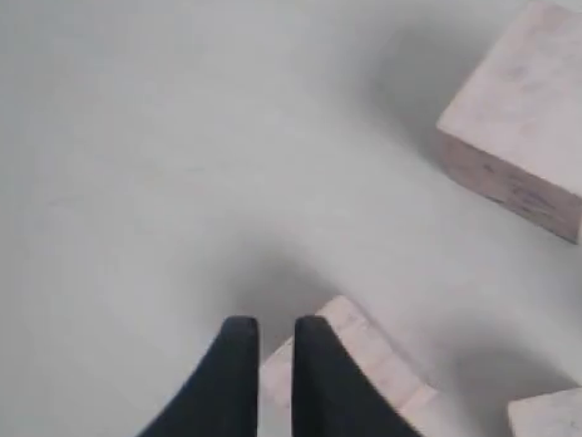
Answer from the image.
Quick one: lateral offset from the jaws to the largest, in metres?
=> Something like 0.132 m right.
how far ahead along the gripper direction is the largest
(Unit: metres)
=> 0.171 m.
